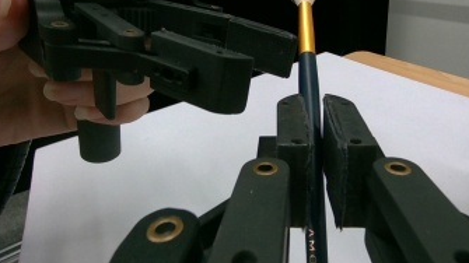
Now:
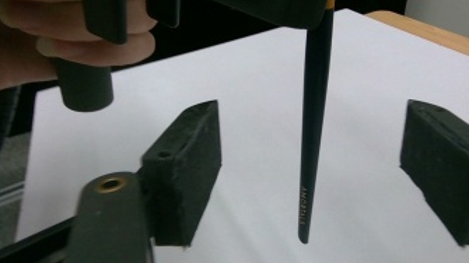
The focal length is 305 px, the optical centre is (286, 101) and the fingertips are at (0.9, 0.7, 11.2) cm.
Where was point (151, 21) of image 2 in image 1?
[149, 89]
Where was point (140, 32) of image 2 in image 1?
[139, 98]
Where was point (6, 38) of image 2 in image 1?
[22, 100]
